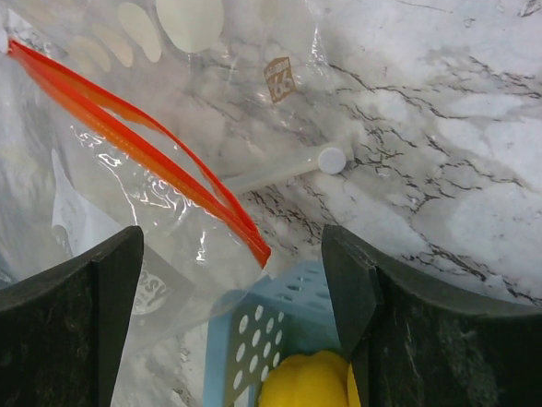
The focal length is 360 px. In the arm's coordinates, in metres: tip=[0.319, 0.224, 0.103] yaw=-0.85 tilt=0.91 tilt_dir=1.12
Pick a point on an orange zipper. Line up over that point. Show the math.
Orange zipper: pixel (79, 97)
Spot straight below the gripper: (296, 208)
Error right in the picture ≈ -0.077 m
Error up in the picture ≈ 0.060 m
Picture right, in the arm's axes = (cos(yaw), sin(yaw)) = (cos(-0.85), sin(-0.85)) = (0.660, -0.751)
Picture up, in the arm's axes = (-sin(yaw), cos(yaw)) = (0.751, 0.660)
Move = error right × picture right + error up × picture up = -0.077 × (0.660, -0.751) + 0.060 × (0.751, 0.660) = (-0.006, 0.097) m
Target = tip + move = (0.319, 0.224) + (-0.006, 0.097) = (0.313, 0.321) m
Length of the move = √((-0.006)² + 0.097²) = 0.097 m
Lined up before the move (within 0.02 m)? 0.097 ≥ 0.02, so no
